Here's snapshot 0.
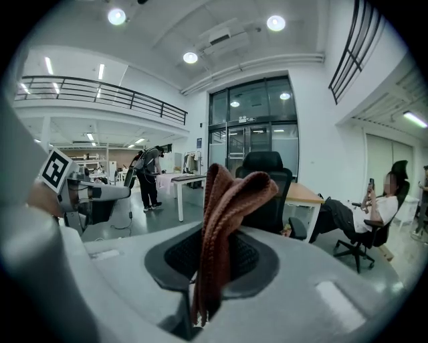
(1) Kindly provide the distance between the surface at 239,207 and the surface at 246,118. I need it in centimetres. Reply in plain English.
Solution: Estimated: 402 cm.
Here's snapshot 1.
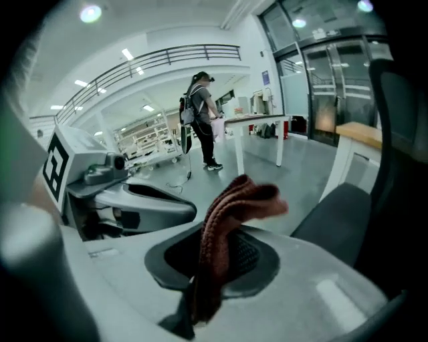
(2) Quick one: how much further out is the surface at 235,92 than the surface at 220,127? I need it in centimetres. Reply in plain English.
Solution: That's about 270 cm.
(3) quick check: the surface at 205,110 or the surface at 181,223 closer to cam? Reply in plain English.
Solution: Closer: the surface at 181,223
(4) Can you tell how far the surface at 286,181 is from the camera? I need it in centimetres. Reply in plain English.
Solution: Roughly 110 cm from the viewpoint.
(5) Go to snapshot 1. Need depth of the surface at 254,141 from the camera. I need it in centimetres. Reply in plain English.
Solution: The depth is 269 cm.
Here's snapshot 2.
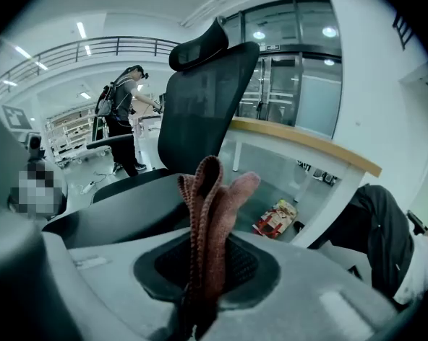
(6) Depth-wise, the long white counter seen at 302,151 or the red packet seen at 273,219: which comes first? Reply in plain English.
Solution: The long white counter, it seems.
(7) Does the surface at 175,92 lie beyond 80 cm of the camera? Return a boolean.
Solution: False
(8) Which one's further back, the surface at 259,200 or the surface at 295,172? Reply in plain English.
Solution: That's the surface at 295,172.
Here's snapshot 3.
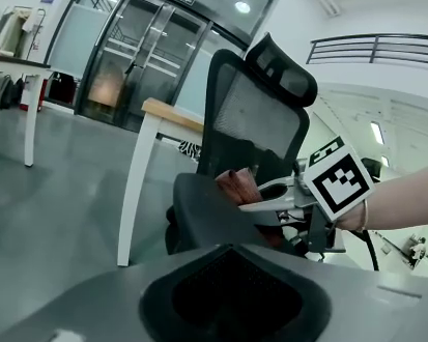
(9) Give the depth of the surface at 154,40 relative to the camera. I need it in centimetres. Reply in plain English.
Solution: 219 cm from the camera.
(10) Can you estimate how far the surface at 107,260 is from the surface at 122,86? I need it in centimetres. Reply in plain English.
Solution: They're about 275 cm apart.
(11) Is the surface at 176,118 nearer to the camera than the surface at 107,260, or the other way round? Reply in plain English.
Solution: the surface at 176,118
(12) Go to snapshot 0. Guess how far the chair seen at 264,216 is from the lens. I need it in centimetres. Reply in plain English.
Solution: I'd say 79 cm.
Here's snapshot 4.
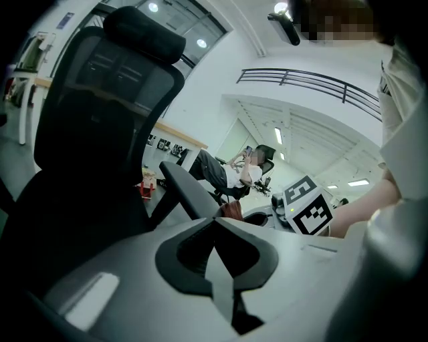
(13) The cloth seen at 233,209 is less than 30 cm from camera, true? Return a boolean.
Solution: True
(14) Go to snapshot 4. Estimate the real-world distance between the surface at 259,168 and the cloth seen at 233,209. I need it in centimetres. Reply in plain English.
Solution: roughly 114 cm
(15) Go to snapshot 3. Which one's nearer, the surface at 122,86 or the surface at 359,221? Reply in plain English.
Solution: The surface at 359,221, I think.
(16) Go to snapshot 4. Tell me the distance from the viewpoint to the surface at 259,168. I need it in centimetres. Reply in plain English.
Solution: The camera is 120 cm from the surface at 259,168.
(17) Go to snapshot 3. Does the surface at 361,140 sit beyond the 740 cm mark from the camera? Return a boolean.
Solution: False
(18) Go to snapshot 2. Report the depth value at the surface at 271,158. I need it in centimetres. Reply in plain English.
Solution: Around 216 cm.
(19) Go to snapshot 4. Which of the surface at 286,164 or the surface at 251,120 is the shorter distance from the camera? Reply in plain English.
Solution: Pretty sure it's the surface at 251,120.
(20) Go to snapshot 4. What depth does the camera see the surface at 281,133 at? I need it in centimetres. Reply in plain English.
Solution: The surface at 281,133 sits about 308 cm away.
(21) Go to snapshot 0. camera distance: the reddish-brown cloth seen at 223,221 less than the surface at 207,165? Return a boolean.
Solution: True
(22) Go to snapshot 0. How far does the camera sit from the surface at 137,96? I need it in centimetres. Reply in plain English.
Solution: 264 cm from the camera.
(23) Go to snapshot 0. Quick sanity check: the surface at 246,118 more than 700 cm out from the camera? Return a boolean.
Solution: False
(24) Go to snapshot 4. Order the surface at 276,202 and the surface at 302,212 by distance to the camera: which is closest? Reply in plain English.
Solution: Closer: the surface at 302,212
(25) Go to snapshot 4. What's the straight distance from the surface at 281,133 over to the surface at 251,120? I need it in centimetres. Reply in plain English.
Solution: Around 166 cm.
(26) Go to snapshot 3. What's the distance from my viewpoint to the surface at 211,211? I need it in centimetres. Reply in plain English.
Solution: It's about 18 cm away.
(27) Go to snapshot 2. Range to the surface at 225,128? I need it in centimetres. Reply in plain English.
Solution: It's about 29 cm away.
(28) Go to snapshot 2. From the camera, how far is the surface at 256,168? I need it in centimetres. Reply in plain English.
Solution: Roughly 173 cm.
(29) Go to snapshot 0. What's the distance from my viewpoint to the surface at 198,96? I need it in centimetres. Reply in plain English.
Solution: Roughly 415 cm from the viewpoint.
